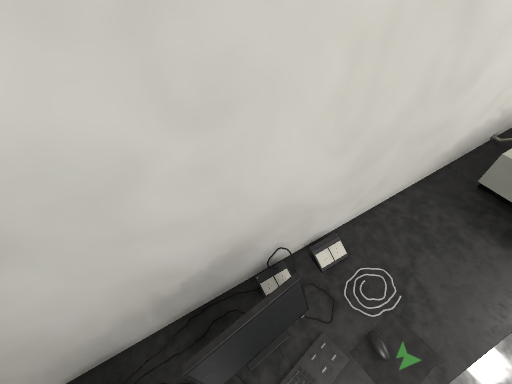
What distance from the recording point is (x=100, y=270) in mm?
697

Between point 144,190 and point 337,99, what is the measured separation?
0.578 m

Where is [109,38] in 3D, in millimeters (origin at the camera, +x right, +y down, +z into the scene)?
(-225, -236, 366)

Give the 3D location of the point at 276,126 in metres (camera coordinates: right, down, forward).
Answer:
(0.055, -0.177, 0.643)

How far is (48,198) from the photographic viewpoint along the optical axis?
1.595 ft

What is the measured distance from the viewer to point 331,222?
1274 mm

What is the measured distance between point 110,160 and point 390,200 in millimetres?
1447

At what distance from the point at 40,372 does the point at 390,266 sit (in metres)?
1.561

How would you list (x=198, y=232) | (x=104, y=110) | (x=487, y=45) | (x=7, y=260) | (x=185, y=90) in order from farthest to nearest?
1. (x=487, y=45)
2. (x=198, y=232)
3. (x=7, y=260)
4. (x=185, y=90)
5. (x=104, y=110)

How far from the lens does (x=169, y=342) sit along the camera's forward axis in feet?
3.673

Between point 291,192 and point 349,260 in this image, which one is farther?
point 349,260

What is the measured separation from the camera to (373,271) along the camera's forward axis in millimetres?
1186

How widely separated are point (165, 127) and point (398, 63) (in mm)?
686

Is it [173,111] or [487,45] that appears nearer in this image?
[173,111]

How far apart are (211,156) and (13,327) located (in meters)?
0.762

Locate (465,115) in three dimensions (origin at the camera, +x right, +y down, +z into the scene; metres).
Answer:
(1.022, -0.373, 1.161)

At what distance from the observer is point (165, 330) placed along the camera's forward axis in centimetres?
115.4

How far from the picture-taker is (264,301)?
2.629ft

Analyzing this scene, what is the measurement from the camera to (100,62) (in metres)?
0.380

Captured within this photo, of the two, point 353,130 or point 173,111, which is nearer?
point 173,111

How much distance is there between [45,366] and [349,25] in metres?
1.499

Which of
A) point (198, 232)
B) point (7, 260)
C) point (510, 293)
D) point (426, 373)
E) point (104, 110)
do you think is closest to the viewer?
point (104, 110)

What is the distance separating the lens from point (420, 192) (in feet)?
4.677
